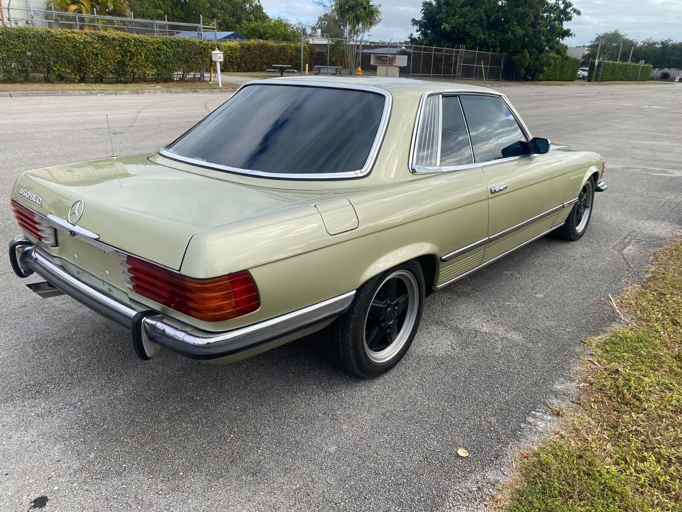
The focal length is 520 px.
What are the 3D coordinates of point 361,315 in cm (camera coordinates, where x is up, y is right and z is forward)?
(-30, 10, 262)

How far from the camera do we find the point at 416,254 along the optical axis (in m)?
2.82

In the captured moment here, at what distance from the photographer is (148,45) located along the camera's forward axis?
2072 centimetres

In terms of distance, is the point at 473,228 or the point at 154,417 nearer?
the point at 154,417

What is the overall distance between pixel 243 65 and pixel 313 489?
32552 millimetres

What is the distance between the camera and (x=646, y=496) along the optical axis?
7.20 feet

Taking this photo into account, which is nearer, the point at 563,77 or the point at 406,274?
the point at 406,274

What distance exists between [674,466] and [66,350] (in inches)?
126

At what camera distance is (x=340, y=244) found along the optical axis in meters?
2.39

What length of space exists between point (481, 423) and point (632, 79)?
84.5 meters

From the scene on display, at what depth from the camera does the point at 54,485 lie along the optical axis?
211 centimetres

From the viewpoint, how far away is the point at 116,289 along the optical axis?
2412 millimetres

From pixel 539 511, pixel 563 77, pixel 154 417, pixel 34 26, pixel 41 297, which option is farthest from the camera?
pixel 563 77

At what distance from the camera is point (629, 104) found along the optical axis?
26156mm

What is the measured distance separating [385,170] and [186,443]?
168cm

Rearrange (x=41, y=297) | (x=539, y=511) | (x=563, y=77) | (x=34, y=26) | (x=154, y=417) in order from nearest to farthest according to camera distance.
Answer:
(x=539, y=511)
(x=154, y=417)
(x=41, y=297)
(x=34, y=26)
(x=563, y=77)

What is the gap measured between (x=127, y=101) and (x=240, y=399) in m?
15.0

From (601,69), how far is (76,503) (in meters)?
71.0

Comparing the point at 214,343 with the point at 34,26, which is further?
the point at 34,26

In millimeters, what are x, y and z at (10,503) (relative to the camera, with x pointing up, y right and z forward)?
(-961, -1286, 2023)

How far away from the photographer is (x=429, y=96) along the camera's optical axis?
3.24m

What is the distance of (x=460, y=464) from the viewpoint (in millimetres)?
2342

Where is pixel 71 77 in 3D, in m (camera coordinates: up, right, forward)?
(6.64, -10.06, 19.41)
